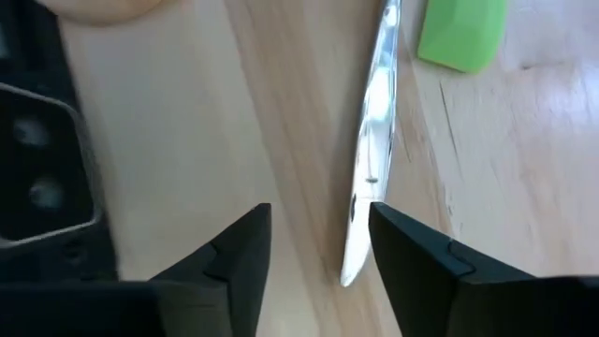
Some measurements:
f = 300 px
How much deeper does the metal blade at (372, 140) sit in the image than pixel (372, 216)?
Options: 0.008 m | 0.026 m | 0.015 m
Answer:
0.026 m
How much deeper does pixel (418, 158) sit in the image than pixel (104, 252)?
Options: 0.023 m | 0.003 m | 0.006 m | 0.012 m
Answer:
0.023 m
Checking: how far is pixel (372, 216) from pixel (467, 144)?
Options: 0.135 m | 0.068 m
Answer:
0.068 m
